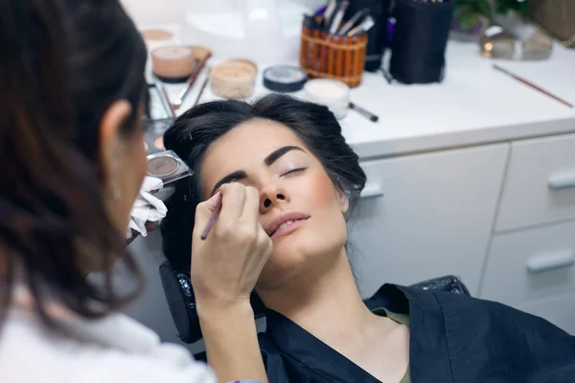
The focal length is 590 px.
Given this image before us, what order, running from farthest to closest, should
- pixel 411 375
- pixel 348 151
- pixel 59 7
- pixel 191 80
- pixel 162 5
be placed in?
1. pixel 162 5
2. pixel 191 80
3. pixel 348 151
4. pixel 411 375
5. pixel 59 7

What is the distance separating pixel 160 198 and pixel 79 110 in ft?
2.05

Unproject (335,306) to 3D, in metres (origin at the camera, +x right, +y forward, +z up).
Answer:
(0.08, 0.98, -0.19)

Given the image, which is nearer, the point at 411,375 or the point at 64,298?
the point at 64,298

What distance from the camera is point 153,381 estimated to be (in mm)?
499

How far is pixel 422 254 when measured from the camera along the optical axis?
139 centimetres

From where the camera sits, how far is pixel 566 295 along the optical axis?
158cm

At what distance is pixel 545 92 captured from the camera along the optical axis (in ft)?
4.56

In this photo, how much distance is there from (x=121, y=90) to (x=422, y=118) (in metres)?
0.89

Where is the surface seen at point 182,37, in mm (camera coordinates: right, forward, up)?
(-270, 1523, 395)

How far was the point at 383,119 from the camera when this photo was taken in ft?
4.12

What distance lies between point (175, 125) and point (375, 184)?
17.0 inches

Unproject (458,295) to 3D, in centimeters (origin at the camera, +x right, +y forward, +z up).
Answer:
(31, 107, -19)

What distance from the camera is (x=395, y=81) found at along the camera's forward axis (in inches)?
56.5

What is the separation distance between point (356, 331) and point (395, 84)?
67 centimetres

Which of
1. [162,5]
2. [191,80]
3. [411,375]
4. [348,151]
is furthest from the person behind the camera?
[162,5]

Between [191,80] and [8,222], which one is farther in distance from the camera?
[191,80]

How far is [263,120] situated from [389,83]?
49 centimetres

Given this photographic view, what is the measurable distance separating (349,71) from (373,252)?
1.36 feet

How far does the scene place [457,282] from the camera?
45.3 inches

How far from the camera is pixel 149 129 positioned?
3.79 feet

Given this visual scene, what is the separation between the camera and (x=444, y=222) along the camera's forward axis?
135 cm

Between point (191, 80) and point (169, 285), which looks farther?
point (191, 80)
